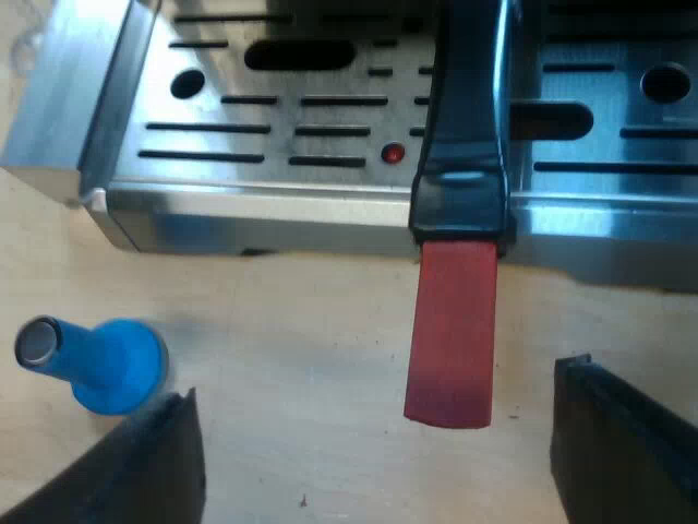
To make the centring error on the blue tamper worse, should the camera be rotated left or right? right
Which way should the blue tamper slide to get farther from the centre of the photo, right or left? left
